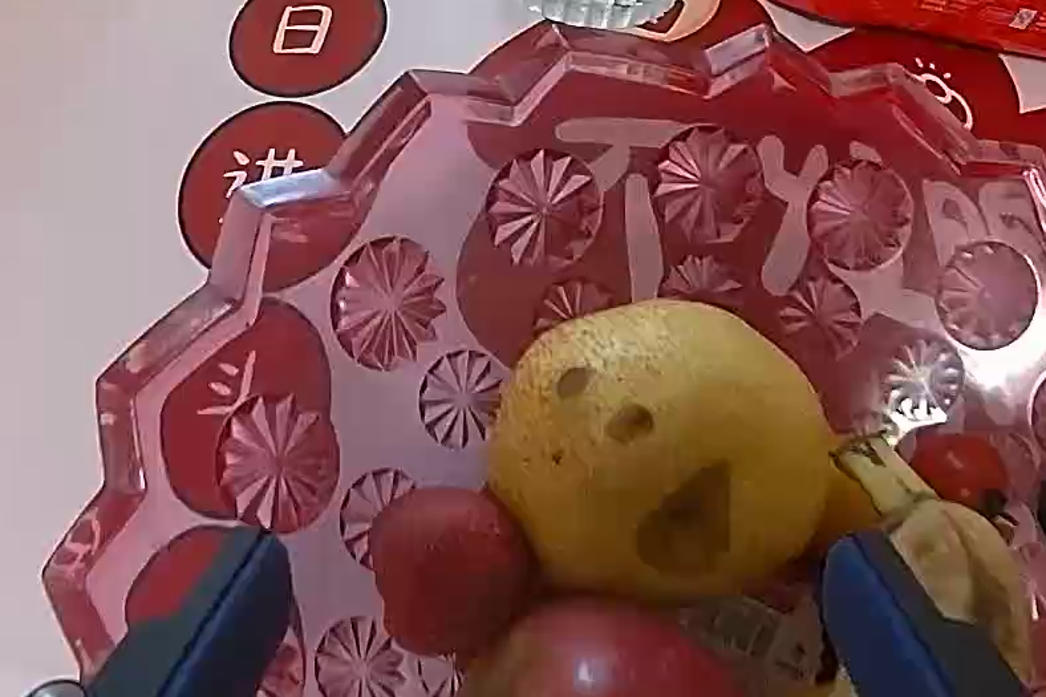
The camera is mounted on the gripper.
If I'm looking into the lens and want the yellow pear moved next to the small dark-red fruit at (448, 567), do I move it to my right or left?
Right.
If you packed items into a bag while scanning the picture left to right, would the yellow pear go in after the small dark-red fruit at (448, 567)?
Yes.
